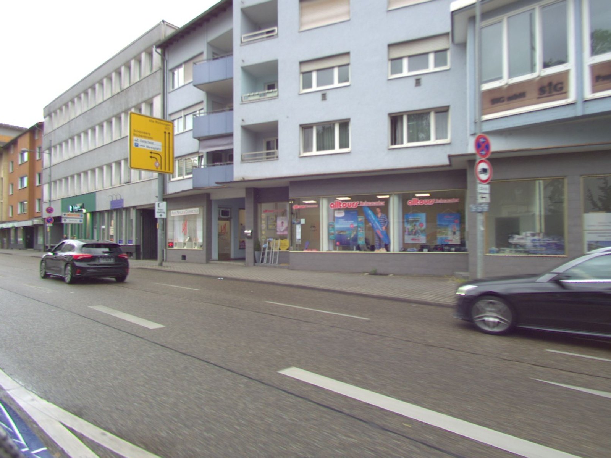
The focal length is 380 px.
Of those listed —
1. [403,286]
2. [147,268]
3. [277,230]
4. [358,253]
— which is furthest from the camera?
[277,230]

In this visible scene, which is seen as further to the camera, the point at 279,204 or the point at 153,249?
the point at 153,249

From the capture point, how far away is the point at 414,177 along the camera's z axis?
48.6ft

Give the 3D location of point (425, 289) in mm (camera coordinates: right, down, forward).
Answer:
(3548, 1721, 11202)

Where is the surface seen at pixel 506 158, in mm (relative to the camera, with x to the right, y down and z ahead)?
(6376, -2158, 12009)

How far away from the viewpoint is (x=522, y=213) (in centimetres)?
1369

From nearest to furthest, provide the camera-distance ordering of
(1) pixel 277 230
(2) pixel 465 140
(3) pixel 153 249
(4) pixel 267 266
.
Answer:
(2) pixel 465 140, (4) pixel 267 266, (1) pixel 277 230, (3) pixel 153 249

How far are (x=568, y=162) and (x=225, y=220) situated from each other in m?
16.8

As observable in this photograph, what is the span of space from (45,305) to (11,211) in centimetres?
5208

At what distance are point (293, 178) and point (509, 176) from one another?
837 centimetres

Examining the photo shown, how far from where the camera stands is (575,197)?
11.3m

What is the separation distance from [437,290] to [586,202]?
524 centimetres

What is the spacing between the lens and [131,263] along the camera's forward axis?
1204cm

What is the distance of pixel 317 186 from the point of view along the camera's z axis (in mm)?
16412

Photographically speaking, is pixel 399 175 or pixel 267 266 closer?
pixel 399 175

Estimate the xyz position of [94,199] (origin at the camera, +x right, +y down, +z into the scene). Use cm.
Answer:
(-1687, -227, 3071)

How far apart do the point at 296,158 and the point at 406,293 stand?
28.2 ft

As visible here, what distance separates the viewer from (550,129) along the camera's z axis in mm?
11644

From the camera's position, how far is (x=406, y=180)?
14952mm

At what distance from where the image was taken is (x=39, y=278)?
1422cm

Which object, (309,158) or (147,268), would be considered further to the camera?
(309,158)

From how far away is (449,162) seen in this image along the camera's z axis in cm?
1436

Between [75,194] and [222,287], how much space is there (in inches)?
1115
